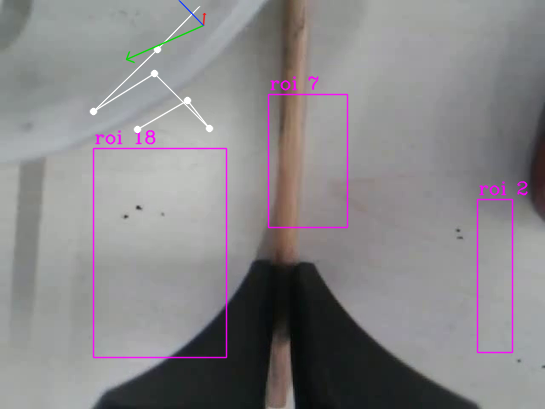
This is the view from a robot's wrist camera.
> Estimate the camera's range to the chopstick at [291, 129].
11 cm from the camera.
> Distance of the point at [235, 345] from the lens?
Estimated at 7 cm.
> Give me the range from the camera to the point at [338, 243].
It's about 12 cm away.
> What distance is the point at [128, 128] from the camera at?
Approximately 11 cm.
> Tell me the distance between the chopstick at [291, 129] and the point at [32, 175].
Somewhere around 7 cm.
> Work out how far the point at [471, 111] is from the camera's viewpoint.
The camera is 11 cm from the point at [471, 111].
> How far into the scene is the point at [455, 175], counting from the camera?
Roughly 11 cm.
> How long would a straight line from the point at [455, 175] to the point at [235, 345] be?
About 8 cm.
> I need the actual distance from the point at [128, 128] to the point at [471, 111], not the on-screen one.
roughly 9 cm
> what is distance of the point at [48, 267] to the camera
The point at [48, 267] sits about 13 cm away.
